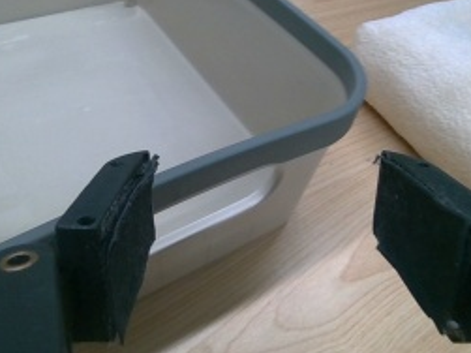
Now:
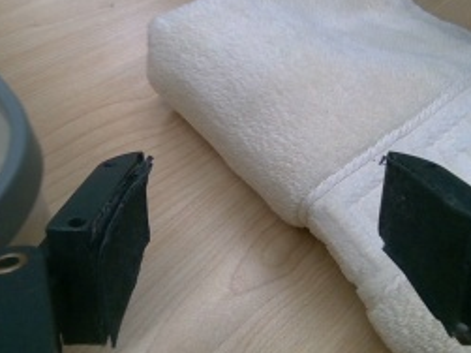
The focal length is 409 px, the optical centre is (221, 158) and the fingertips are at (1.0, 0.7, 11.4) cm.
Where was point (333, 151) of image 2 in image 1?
out of view
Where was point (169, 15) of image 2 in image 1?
[377, 23]
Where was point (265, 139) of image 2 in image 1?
[460, 118]
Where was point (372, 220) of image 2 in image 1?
out of view
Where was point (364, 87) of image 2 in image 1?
out of view
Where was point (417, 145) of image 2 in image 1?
out of view
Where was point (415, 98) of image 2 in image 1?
out of view
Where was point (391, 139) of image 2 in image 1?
out of view
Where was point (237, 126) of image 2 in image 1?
[434, 108]
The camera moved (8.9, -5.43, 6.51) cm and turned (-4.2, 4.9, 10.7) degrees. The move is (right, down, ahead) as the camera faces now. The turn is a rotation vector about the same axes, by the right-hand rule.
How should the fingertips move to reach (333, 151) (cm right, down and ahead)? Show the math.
In image 1: out of view, so can't triangulate
Estimated depth ≈ 16.4 cm
Right of the camera = (x - centre x) · depth / focal length = (333 - 221) · 16.4 / 409 = 4.5 cm
Down from the camera = (y - centre y) · depth / focal length = (151 - 158) · 16.4 / 409 = -0.3 cm
From the fingertips = (right, down, depth) - fingertips = (4.5, -0.3, 16.4) - (1.0, 0.7, 11.4) = (3.5, -1.0, 5.0) cm
Would the fingertips close on that exact spot? no
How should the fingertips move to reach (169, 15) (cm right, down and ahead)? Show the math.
In image 1: (377, 23)
Lens distortion: small
Without the rotation = (377, 23) rotated by (4.2, -4.9, -10.7) degrees = (312, -31)
Disparity in x = 312 - 169 = 143 px
Pixels from centre = 312 - 221 = 91 px
Depth = (focal length · move right - pixels from centre · move ahead) / disparity = (409 · 8.9 - 91 · 6.51) / 143 = (3640.1 - 592.41) / 143 = 3047.69 / 143 = 21.3 cm
Right of the camera = (x - centre x) · depth / focal length = (169 - 221) · 21.3 / 409 = -2.7 cm
Down from the camera = (y - centre y) · depth / focal length = (15 - 158) · 21.3 / 409 = -7.4 cm
From the fingertips = (right, down, depth) - fingertips = (-2.7, -7.4, 21.3) - (1.0, 0.7, 11.4) = (-3.7, -8.1, 9.9) cm
Would the fingertips close on that exact spot? no
